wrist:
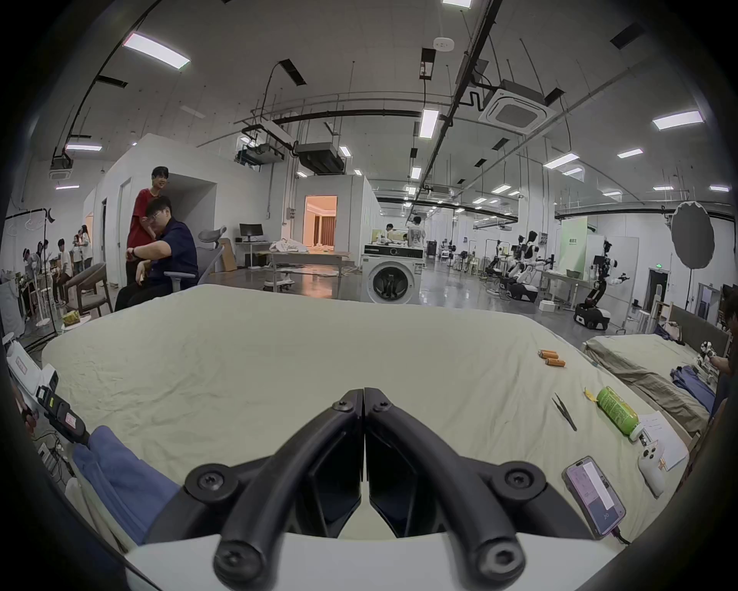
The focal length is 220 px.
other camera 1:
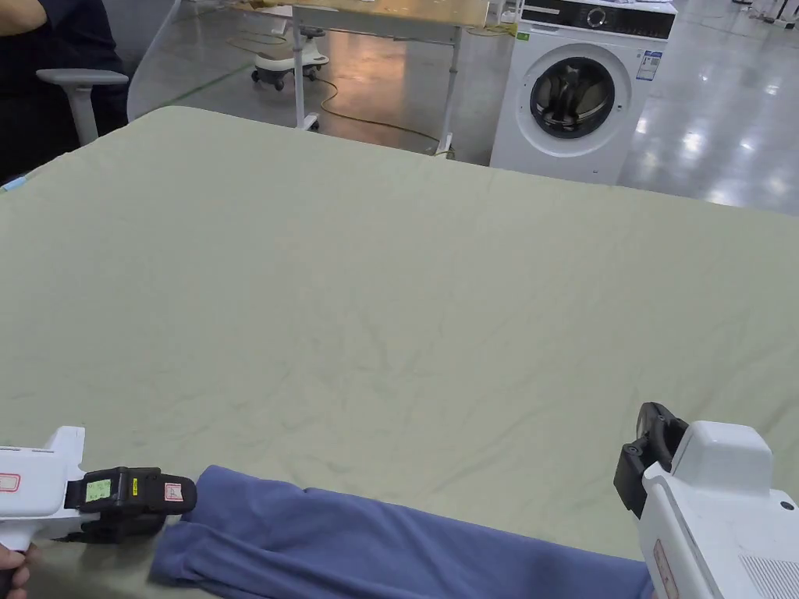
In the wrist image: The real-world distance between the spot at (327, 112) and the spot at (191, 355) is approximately 5.2 metres.
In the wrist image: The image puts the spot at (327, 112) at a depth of 3.6 metres.
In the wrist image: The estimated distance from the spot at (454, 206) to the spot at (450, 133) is 2.7 metres.
